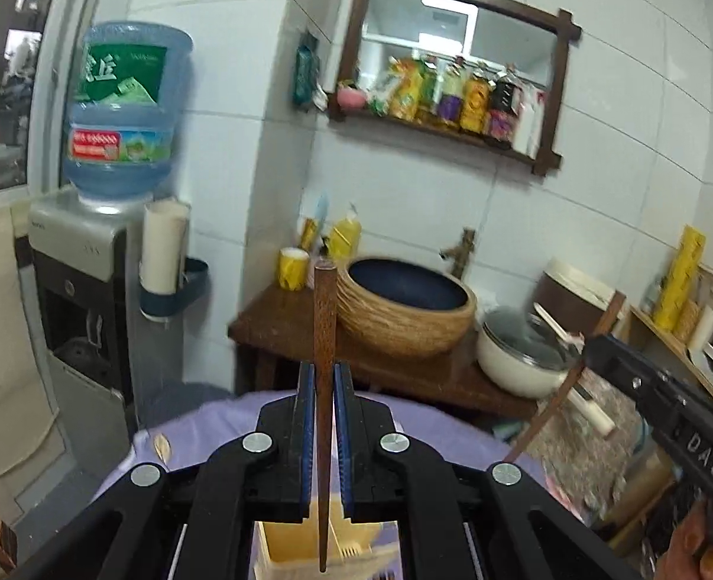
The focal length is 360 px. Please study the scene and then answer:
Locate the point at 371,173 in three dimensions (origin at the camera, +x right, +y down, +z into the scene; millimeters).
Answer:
(52, -366, 1111)

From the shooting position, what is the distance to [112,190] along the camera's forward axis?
0.617m

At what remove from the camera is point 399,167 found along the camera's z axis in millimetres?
1092

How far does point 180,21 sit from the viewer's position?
25.01 inches

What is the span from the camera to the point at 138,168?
2.032ft

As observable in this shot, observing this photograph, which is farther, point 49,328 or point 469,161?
point 469,161

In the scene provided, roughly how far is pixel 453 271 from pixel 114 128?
97.7 centimetres

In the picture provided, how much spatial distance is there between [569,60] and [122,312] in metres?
1.455

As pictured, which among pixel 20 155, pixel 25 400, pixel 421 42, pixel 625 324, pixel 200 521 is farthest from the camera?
pixel 625 324

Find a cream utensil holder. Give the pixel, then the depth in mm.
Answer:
(310, 563), 246 mm

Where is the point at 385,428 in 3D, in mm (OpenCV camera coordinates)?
(8, 37, 92)

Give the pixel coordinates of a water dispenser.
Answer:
[85, 297]

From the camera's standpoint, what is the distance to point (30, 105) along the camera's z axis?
19.93 inches

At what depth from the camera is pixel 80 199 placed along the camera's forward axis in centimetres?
62.3

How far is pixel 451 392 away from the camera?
0.796 m

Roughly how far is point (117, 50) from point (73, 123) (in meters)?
0.184

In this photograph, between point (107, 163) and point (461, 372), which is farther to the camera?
point (461, 372)

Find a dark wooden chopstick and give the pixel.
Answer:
[323, 367]

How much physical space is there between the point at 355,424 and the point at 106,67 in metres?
0.752

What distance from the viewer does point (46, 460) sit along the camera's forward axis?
2.456ft
